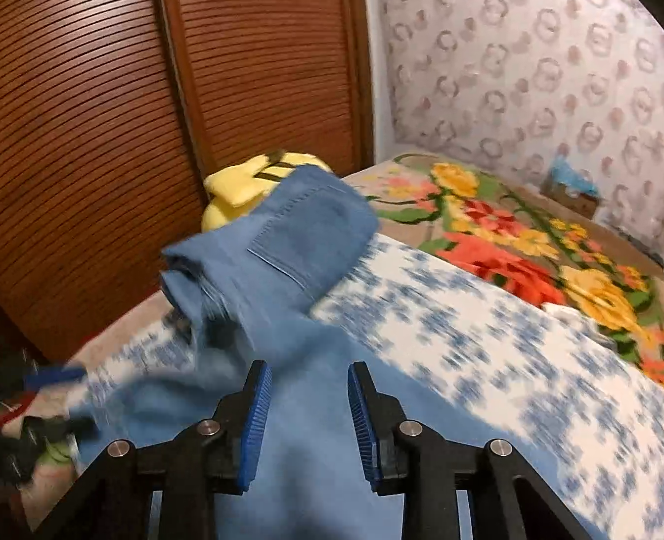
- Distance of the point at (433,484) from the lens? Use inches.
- 2 in
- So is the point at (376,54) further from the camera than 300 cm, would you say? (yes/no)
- no
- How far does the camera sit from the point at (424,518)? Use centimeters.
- 4 cm
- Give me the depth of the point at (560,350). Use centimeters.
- 22 cm
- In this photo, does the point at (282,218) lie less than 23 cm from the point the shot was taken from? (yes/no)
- no
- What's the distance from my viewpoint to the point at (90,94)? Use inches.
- 17 in
